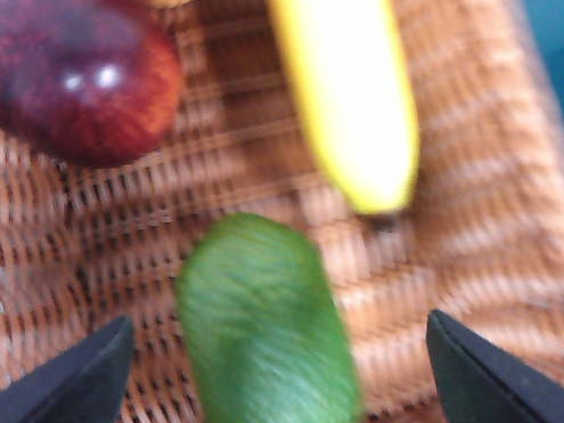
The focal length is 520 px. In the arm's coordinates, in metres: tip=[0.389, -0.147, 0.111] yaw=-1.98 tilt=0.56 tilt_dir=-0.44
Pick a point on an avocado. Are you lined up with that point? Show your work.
Avocado: pixel (268, 349)
Where the gripper would land: (283, 324)
Offset right in the picture ≈ -0.005 m
Offset up in the picture ≈ -0.006 m
Picture right, in the arm's axes = (cos(yaw), sin(yaw)) = (cos(-1.98), sin(-1.98)) = (-0.398, -0.917)
Picture up, in the arm's axes = (-sin(yaw), cos(yaw)) = (0.917, -0.398)
Move = offset right × picture right + offset up × picture up = -0.005 × (-0.398, -0.917) + (-0.006) × (0.917, -0.398) = (-0.004, 0.007) m
Goal = tip + move = (0.389, -0.147) + (-0.004, 0.007) = (0.385, -0.140) m
Length of the move = √((-0.004)² + 0.007²) = 0.008 m
Lined up (within 0.02 m)? 0.008 < 0.02, so yes
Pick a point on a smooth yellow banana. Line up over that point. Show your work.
Smooth yellow banana: pixel (343, 65)
Where the gripper would land: (283, 324)
Offset right in the picture ≈ 0.020 m
Offset up in the picture ≈ 0.085 m
Picture right, in the arm's axes = (cos(yaw), sin(yaw)) = (cos(-1.98), sin(-1.98)) = (-0.398, -0.917)
Picture up, in the arm's axes = (-sin(yaw), cos(yaw)) = (0.917, -0.398)
Move = offset right × picture right + offset up × picture up = 0.020 × (-0.398, -0.917) + 0.085 × (0.917, -0.398) = (0.070, -0.052) m
Goal = tip + move = (0.389, -0.147) + (0.070, -0.052) = (0.459, -0.199) m
Length of the move = √(0.070² + (-0.052)²) = 0.087 m
Lined up before moving (within 0.02 m)? 0.087 ≥ 0.02, so no
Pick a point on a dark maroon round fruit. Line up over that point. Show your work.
Dark maroon round fruit: pixel (73, 65)
Where the gripper would land: (283, 324)
Offset right in the picture ≈ -0.062 m
Offset up in the picture ≈ 0.075 m
Picture right, in the arm's axes = (cos(yaw), sin(yaw)) = (cos(-1.98), sin(-1.98)) = (-0.398, -0.917)
Picture up, in the arm's axes = (-sin(yaw), cos(yaw)) = (0.917, -0.398)
Move = offset right × picture right + offset up × picture up = -0.062 × (-0.398, -0.917) + 0.075 × (0.917, -0.398) = (0.093, 0.027) m
Goal = tip + move = (0.389, -0.147) + (0.093, 0.027) = (0.482, -0.120) m
Length of the move = √(0.093² + 0.027²) = 0.097 m
Lined up before moving (within 0.02 m)? 0.097 ≥ 0.02, so no
